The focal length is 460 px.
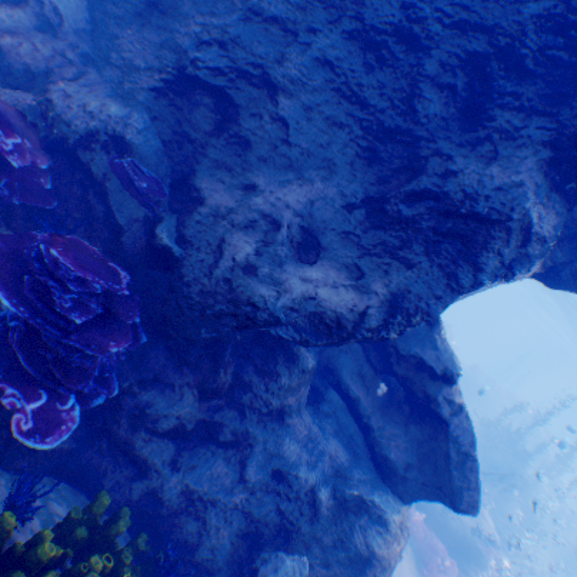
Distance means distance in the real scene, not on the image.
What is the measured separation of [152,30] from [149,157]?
2.11m

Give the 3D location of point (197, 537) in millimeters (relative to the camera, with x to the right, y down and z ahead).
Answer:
(-1210, 3313, 6395)

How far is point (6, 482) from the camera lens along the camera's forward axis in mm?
5246

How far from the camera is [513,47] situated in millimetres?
5605

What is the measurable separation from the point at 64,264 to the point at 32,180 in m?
1.58

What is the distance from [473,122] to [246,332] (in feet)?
13.8

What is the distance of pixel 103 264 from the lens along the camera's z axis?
503 centimetres

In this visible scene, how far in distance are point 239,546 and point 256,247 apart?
4137 millimetres

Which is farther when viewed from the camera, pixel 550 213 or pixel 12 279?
pixel 550 213

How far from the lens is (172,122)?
21.6 ft

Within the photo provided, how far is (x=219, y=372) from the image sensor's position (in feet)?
20.8

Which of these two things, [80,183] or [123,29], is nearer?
[80,183]

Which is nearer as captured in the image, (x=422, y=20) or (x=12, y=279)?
(x=12, y=279)

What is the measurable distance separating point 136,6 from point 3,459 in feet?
21.9

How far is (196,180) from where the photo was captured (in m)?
6.42

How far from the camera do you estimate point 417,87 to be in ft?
19.6

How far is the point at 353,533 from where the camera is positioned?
23.0 ft

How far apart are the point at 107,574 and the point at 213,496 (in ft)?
5.69

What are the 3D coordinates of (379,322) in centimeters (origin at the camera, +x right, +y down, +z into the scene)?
(112, 40, 563)

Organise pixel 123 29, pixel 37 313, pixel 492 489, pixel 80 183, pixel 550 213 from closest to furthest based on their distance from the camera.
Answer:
pixel 37 313 < pixel 550 213 < pixel 80 183 < pixel 123 29 < pixel 492 489

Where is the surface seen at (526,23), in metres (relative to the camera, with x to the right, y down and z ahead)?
(2.98, -3.33, 5.46)

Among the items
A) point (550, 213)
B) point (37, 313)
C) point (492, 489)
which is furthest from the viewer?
point (492, 489)

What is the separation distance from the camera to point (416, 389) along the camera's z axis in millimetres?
7166
